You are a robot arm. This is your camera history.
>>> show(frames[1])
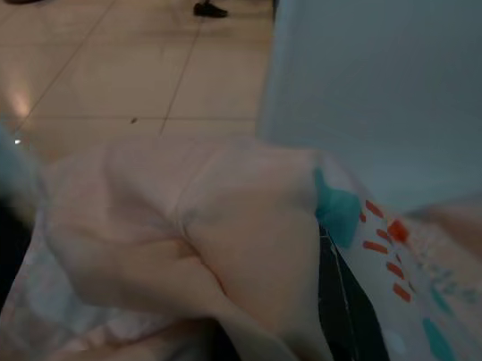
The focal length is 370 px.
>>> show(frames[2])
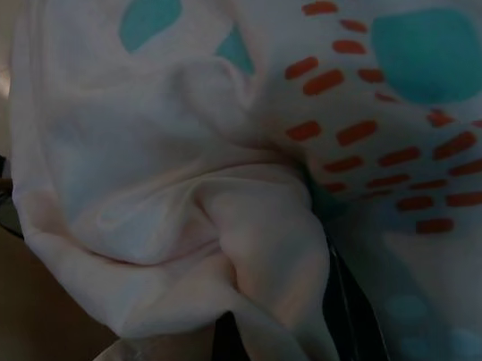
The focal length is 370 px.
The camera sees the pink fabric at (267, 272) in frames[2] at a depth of 61 millimeters.
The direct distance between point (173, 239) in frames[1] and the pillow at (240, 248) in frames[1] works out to 26 millimeters.
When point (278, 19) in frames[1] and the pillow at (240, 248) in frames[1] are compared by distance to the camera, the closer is the pillow at (240, 248) in frames[1].
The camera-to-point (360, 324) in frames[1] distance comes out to 61 millimeters.
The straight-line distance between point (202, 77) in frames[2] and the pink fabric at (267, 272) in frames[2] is 40 millimeters.
